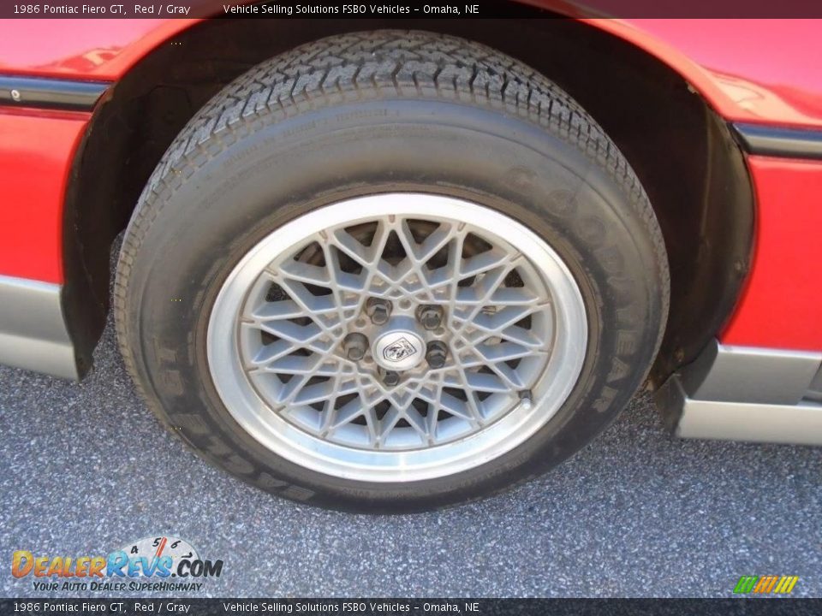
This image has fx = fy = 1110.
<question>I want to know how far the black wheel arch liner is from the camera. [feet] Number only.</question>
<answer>4.5</answer>
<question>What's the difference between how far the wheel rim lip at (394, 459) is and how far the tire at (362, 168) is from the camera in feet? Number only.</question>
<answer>0.8</answer>
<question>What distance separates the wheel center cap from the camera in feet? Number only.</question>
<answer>4.2</answer>
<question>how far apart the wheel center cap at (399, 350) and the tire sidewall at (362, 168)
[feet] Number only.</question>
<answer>0.8</answer>
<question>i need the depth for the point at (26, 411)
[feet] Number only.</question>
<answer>4.9</answer>
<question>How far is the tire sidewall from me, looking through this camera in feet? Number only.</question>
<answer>3.7</answer>
